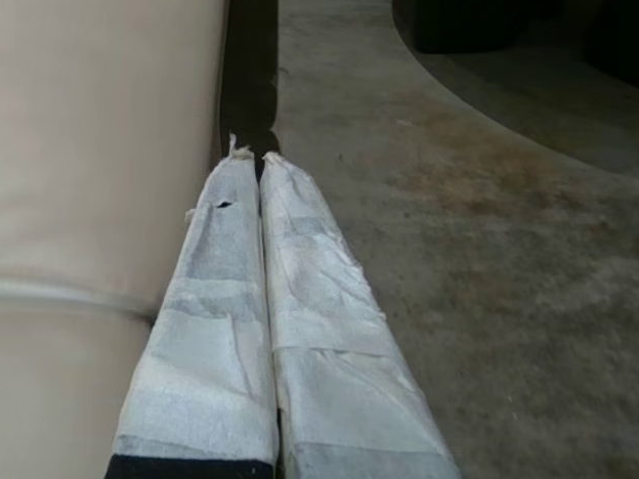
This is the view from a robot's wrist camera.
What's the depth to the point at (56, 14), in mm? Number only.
582
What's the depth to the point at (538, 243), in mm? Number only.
1115
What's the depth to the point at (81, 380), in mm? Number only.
343
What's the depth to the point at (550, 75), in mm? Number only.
1469
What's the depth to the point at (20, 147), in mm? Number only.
453
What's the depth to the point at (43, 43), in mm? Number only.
544
